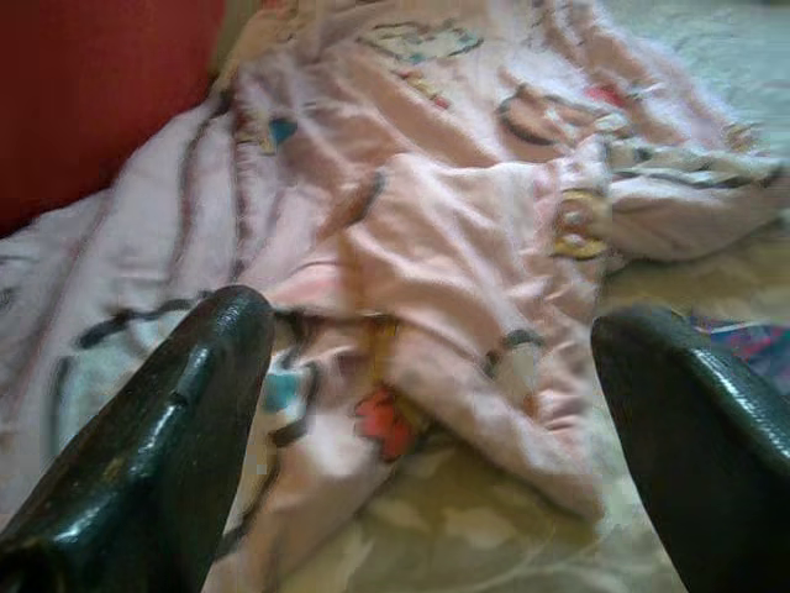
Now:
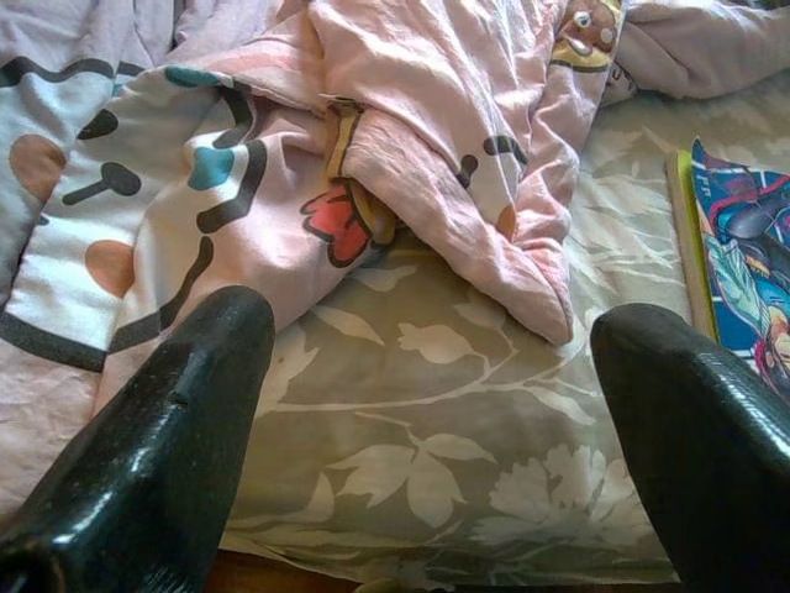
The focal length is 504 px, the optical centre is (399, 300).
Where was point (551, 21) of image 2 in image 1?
[548, 220]
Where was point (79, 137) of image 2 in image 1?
hidden
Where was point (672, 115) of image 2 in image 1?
[666, 277]
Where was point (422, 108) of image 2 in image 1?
[448, 317]
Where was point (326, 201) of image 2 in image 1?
[374, 406]
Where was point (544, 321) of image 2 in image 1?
[577, 500]
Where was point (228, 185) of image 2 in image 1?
[294, 406]
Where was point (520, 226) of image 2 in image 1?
[543, 407]
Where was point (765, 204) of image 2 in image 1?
[767, 356]
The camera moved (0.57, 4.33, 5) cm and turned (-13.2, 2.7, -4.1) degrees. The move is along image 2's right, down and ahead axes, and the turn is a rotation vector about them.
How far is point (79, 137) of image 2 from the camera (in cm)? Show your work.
Same point in image 1: hidden, so can't triangulate
Estimated depth: about 24.7 cm
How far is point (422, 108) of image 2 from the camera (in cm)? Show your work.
Same point in image 1: (448, 317)
Lens distortion: small
Corrected for the turn = (448, 317) rotated by (13.2, -2.7, 4.1) degrees = (428, 203)
Shift in y = 203 - 108 = 95 px
Pixels from centre = 203 - 300 = -97 px
Depth = (focal length * move down - pixels from centre * move ahead) / shift = (504 * 4.33 - (-97) * 5) / 95 = (2182.32 - (-485)) / 95 = 2667.32 / 95 = 28.1 cm
